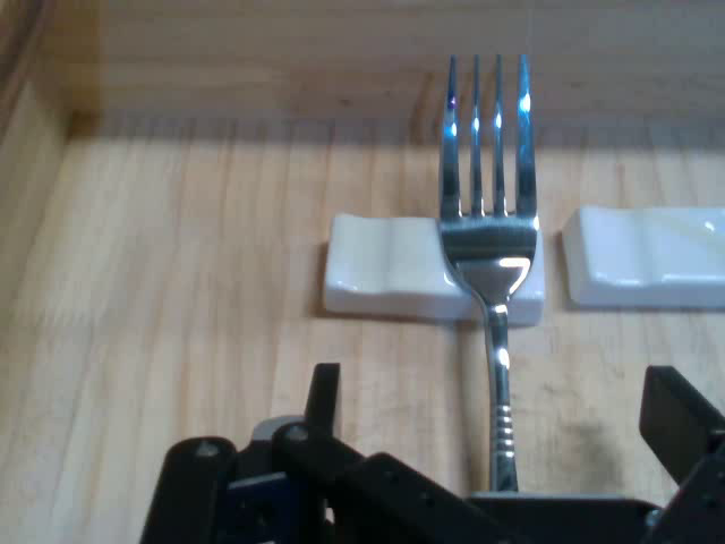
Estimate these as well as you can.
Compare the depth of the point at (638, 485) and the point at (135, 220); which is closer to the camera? the point at (638, 485)
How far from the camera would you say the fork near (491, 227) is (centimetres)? roughly 23.0 cm
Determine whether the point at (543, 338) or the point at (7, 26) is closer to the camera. the point at (7, 26)
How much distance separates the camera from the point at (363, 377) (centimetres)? roughly 22.8 cm
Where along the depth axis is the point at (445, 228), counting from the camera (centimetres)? roughly 23.3 cm
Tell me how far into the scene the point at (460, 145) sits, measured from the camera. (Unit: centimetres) roughly 25.8 cm
